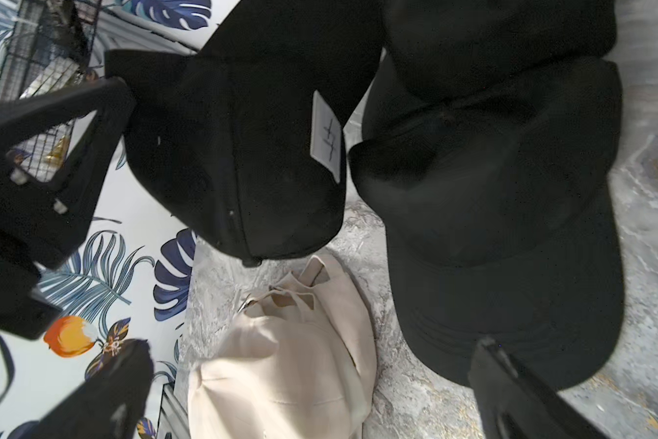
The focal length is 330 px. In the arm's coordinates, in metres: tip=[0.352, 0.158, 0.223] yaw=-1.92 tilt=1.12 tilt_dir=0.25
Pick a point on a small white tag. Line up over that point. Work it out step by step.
Small white tag: at (327, 137)
Going straight down, the gripper lands at: (552, 333)
Error right in the image ≈ -0.070 m
Error up in the image ≈ 0.117 m
Image right, in the arm's axes = (cos(yaw), sin(yaw)) = (cos(-1.92), sin(-1.92)) = (-0.342, -0.940)
Image up, in the arm's axes = (-sin(yaw), cos(yaw)) = (0.940, -0.342)
Move = error right * image right + error up * image up = -0.070 * (-0.342, -0.940) + 0.117 * (0.940, -0.342) = (0.134, 0.026) m
Goal = tip + move = (0.352, 0.158) + (0.134, 0.026) = (0.486, 0.184) m
Distance to move = sqrt(0.134^2 + 0.026^2) = 0.136 m
Lined up already (within 0.02 m)? 0.136 >= 0.02, so no
